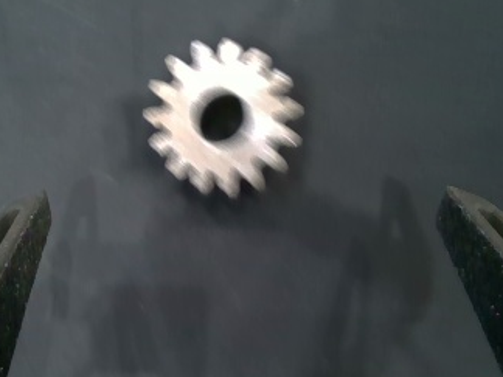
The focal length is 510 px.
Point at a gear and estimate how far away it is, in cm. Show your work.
Location: (233, 72)
Edges: (187, 178), (262, 52)
Size in pixels = sqrt((262 - 187)**2 + (178 - 52)**2) = 147 px
Real size ~ 4.1 cm
Depth = focal length * real size / size in pixels = 510 * 4.1 / 147 = 14.2 cm
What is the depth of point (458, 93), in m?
0.161
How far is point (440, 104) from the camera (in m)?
0.162
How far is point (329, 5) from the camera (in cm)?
15.6
